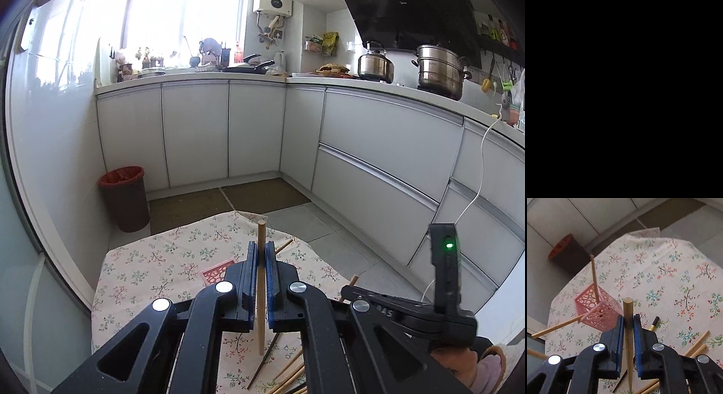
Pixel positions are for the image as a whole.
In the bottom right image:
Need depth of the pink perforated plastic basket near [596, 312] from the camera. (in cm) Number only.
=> 29.5
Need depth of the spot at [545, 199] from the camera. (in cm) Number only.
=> 80.9
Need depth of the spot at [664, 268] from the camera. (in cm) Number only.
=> 36.5
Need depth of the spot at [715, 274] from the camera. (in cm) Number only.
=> 27.3
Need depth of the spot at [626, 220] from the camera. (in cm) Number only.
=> 114.3
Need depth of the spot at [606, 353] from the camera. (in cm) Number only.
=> 8.0
